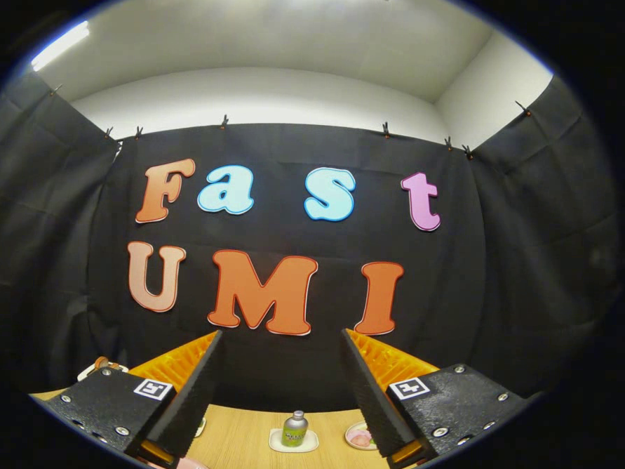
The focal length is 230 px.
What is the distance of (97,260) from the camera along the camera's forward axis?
657 mm

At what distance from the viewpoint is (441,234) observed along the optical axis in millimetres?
784

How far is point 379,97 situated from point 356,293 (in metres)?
2.02

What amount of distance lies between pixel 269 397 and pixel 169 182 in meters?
1.02

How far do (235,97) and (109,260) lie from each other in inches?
62.60

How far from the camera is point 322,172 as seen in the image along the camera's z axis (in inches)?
32.28

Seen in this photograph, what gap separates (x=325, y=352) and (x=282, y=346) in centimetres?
14.0

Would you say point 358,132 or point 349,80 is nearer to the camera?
point 358,132

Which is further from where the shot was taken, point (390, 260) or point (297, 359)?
point (390, 260)

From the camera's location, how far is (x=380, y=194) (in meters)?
0.81

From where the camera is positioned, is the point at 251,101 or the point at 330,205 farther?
the point at 251,101

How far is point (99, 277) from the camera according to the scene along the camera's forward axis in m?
0.64

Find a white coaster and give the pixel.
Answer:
(276, 441)

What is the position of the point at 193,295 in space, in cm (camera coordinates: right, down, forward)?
(-39.5, 23.9, 67.6)

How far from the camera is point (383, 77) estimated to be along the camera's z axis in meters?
1.72

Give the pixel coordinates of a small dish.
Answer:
[359,436]

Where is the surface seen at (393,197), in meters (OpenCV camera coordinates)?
(0.305, -0.156, 0.812)

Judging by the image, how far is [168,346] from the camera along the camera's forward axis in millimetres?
619

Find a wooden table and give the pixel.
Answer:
(245,444)

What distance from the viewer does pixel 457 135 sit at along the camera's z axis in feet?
5.53
